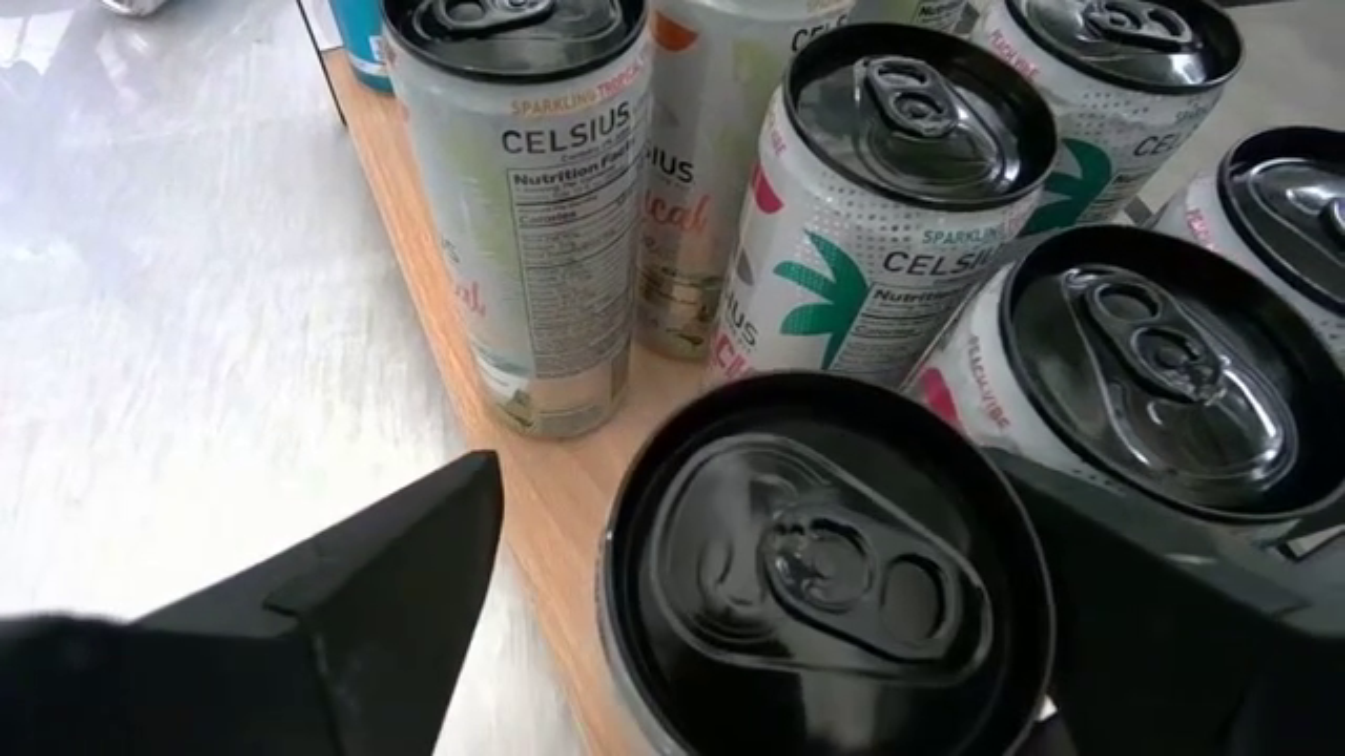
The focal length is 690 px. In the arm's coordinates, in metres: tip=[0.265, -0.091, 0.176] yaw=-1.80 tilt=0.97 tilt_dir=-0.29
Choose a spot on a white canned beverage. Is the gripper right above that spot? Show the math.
White canned beverage: at (908, 135)
Spot straight below the gripper: (732, 495)
Gap right in the image ~ 0.035 m
Gap up in the image ~ 0.068 m
Image right, in the arm's axes = (cos(yaw), sin(yaw)) = (cos(-1.80), sin(-1.80)) = (-0.227, -0.974)
Image up, in the arm's axes = (-sin(yaw), cos(yaw)) = (0.974, -0.227)
Move = gap right * image right + gap up * image up = 0.035 * (-0.227, -0.974) + 0.068 * (0.974, -0.227) = (0.058, -0.050) m
Goal = tip + move = (0.265, -0.091) + (0.058, -0.050) = (0.323, -0.141) m
Distance to move = sqrt(0.058**2 + (-0.050)**2) = 0.077 m
Lined up (within 0.02 m)? 0.077 >= 0.02, so no
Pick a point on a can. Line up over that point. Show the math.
Can: at (726, 43)
Spot straight below the gripper: (732, 495)
Gap right in the image ~ 0.002 m
Gap up in the image ~ 0.110 m
Image right, in the arm's axes = (cos(yaw), sin(yaw)) = (cos(-1.80), sin(-1.80)) = (-0.227, -0.974)
Image up, in the arm's axes = (-sin(yaw), cos(yaw)) = (0.974, -0.227)
Move = gap right * image right + gap up * image up = 0.002 * (-0.227, -0.974) + 0.110 * (0.974, -0.227) = (0.107, -0.027) m
Goal = tip + move = (0.265, -0.091) + (0.107, -0.027) = (0.372, -0.118) m
Distance to move = sqrt(0.107**2 + (-0.027)**2) = 0.110 m
Lined up to begin with (within 0.02 m)? 0.110 >= 0.02, so no
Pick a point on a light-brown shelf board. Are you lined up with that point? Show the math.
Light-brown shelf board: at (562, 473)
Spot straight below the gripper: (732, 495)
Gap right in the image ~ -0.038 m
Gap up in the image ~ 0.067 m
Image right, in the arm's axes = (cos(yaw), sin(yaw)) = (cos(-1.80), sin(-1.80)) = (-0.227, -0.974)
Image up, in the arm's axes = (-sin(yaw), cos(yaw)) = (0.974, -0.227)
Move = gap right * image right + gap up * image up = -0.038 * (-0.227, -0.974) + 0.067 * (0.974, -0.227) = (0.074, 0.022) m
Goal = tip + move = (0.265, -0.091) + (0.074, 0.022) = (0.339, -0.069) m
Distance to move = sqrt(0.074**2 + 0.022**2) = 0.077 m
Lined up (within 0.02 m)? 0.077 >= 0.02, so no
